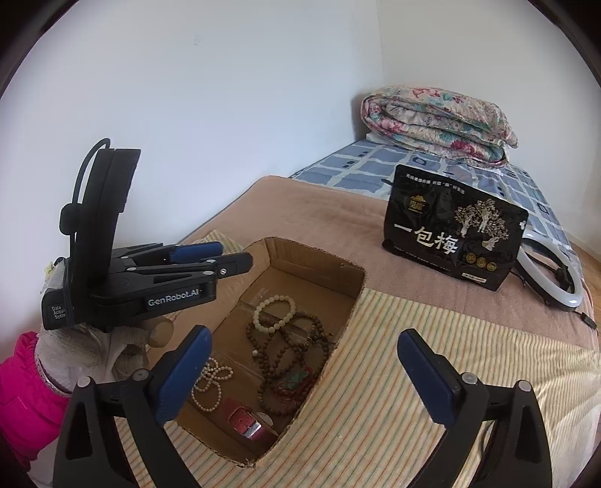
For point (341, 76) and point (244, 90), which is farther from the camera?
point (341, 76)

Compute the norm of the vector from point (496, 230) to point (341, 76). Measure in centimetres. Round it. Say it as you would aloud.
eighty-eight centimetres

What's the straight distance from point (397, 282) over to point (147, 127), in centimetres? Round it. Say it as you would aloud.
fifty-three centimetres

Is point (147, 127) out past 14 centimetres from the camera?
yes

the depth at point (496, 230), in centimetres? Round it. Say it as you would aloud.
twenty-six centimetres

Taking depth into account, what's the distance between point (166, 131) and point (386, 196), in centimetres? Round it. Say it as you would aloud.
fifty-three centimetres

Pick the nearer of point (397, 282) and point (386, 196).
point (397, 282)

